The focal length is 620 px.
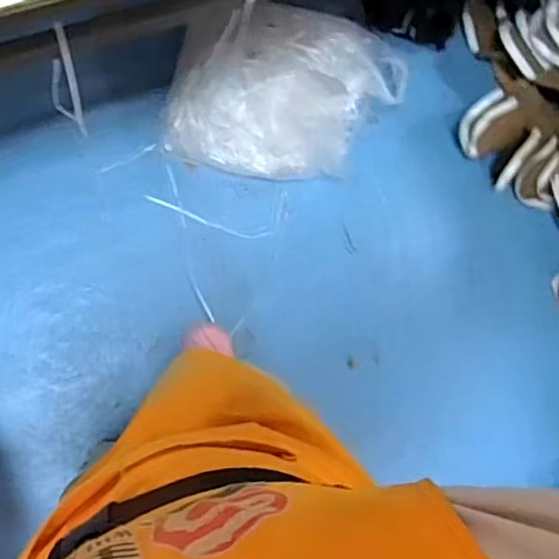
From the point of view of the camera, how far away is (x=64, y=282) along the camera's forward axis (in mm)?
1350

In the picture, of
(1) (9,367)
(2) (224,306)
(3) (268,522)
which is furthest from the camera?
(2) (224,306)

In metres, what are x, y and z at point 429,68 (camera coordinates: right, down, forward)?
(0.360, -0.518, 1.595)

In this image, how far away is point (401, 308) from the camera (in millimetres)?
1515

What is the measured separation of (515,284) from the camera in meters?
1.564

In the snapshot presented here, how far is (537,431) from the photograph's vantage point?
5.131 ft

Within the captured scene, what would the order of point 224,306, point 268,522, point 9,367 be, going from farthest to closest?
point 224,306 → point 9,367 → point 268,522

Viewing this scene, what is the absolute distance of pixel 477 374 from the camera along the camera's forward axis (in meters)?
1.541

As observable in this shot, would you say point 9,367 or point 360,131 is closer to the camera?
point 9,367

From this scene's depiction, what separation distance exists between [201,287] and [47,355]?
15.00 inches

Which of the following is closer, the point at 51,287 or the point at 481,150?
the point at 51,287

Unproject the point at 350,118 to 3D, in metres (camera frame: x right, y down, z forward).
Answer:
(0.159, -0.377, 1.495)

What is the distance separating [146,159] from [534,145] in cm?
92.3

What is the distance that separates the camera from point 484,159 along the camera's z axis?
1.574 metres

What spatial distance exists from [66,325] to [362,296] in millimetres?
689

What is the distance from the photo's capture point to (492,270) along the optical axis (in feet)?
5.128

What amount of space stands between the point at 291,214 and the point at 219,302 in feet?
0.913

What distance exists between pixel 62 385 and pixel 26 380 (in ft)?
0.261

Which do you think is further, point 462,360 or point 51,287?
point 462,360

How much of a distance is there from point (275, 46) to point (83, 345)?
76.6 centimetres

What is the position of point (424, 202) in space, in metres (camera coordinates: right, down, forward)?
(0.339, -0.184, 1.545)

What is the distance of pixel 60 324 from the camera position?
1334 millimetres

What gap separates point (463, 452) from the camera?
1529 millimetres
